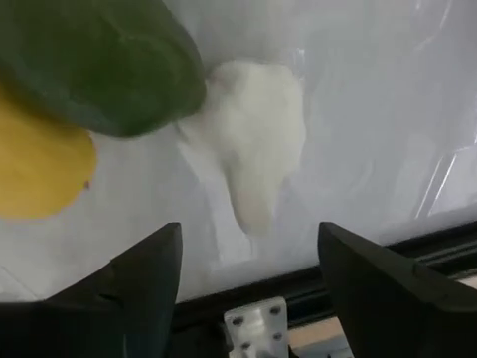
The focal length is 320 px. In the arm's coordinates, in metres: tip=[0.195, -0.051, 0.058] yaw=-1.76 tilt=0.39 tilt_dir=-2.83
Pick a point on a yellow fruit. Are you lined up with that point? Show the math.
Yellow fruit: at (4, 159)
Going straight down, the gripper lands at: (227, 161)
Error right in the image ≈ -0.074 m
Error up in the image ≈ 0.026 m
Image right, in the arm's axes = (cos(yaw), sin(yaw)) = (cos(-1.76), sin(-1.76)) = (-0.188, -0.982)
Image up, in the arm's axes = (-sin(yaw), cos(yaw)) = (0.982, -0.188)
Move = error right · image right + error up · image up = -0.074 · (-0.188, -0.982) + 0.026 · (0.982, -0.188) = (0.039, 0.068) m
Target = tip + move = (0.195, -0.051) + (0.039, 0.068) = (0.234, 0.017) m
Length of the move = √(0.039² + 0.068²) = 0.078 m
Lined up (within 0.02 m)? 0.078 ≥ 0.02, so no
